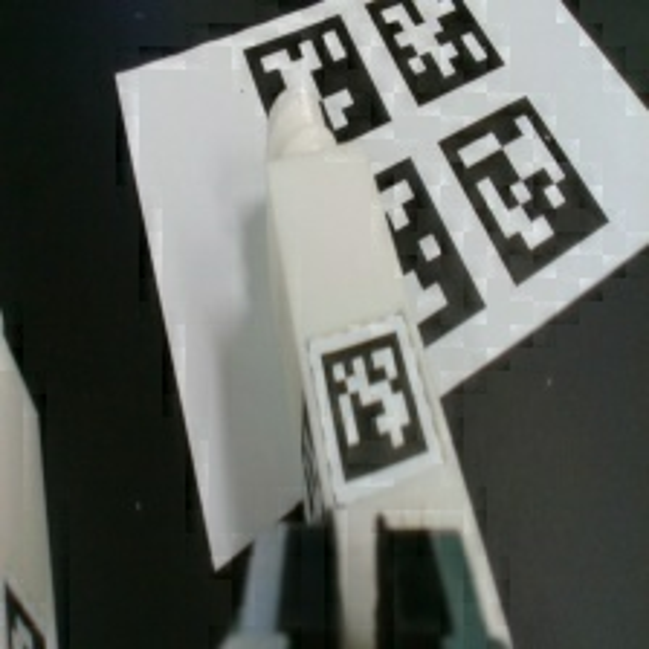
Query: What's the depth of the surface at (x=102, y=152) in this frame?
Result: Estimated at 174 mm.
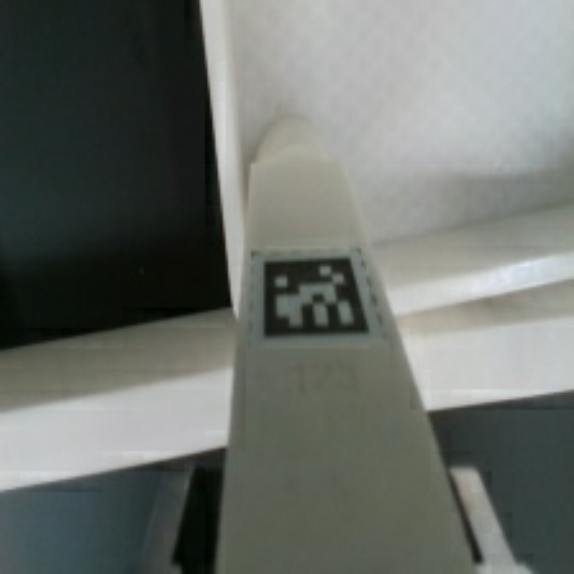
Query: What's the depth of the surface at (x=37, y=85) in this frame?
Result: Estimated at 152 mm.
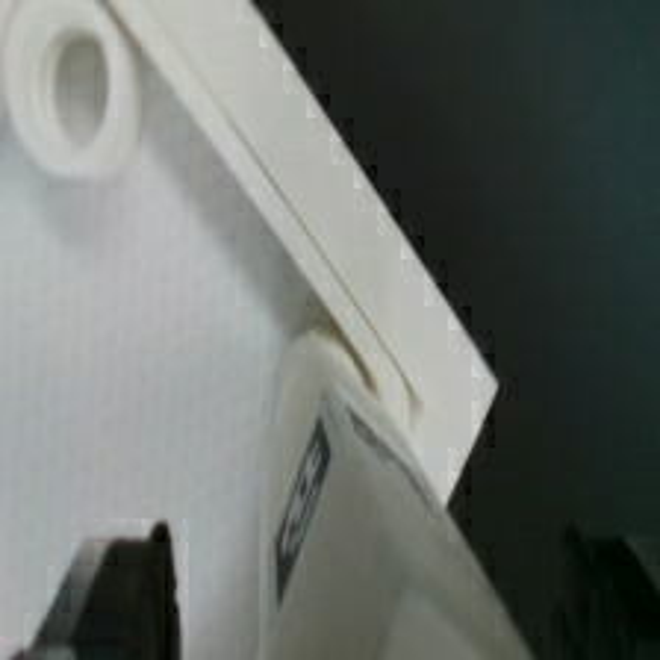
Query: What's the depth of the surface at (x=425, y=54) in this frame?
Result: Estimated at 185 mm.
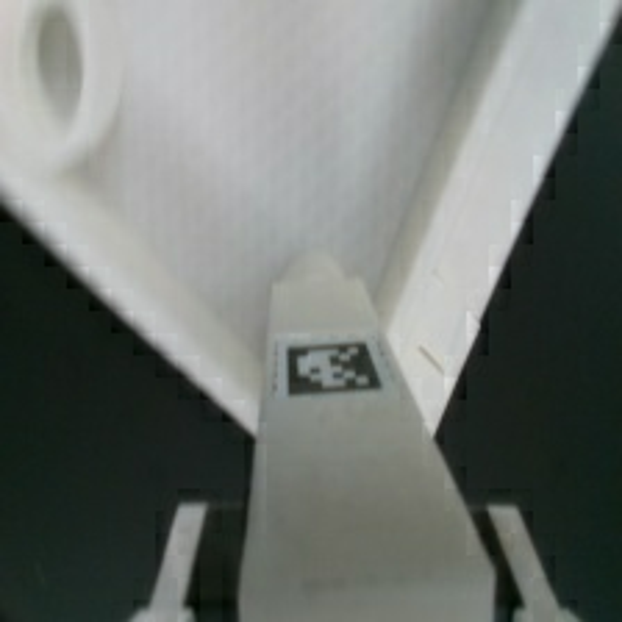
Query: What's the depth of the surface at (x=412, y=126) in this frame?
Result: Estimated at 172 mm.
